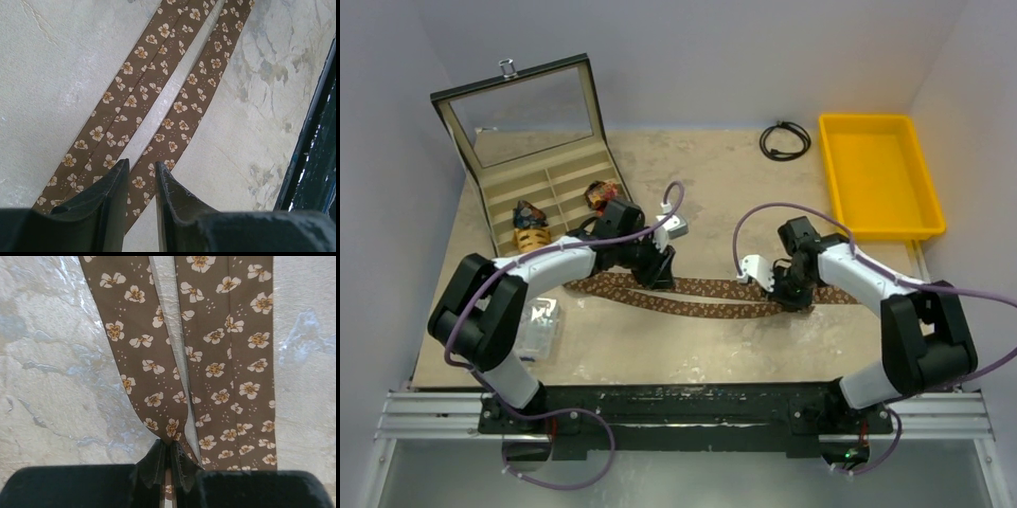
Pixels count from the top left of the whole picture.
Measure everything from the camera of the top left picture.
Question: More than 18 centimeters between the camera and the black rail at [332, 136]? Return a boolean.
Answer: true

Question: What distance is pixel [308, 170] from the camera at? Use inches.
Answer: 11.9 inches

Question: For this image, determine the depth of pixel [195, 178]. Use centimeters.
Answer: 23.4 centimeters

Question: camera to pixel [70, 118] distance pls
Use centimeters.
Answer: 18.1 centimeters

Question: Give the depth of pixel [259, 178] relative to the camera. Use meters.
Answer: 0.272 meters

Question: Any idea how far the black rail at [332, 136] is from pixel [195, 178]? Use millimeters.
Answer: 216 millimeters

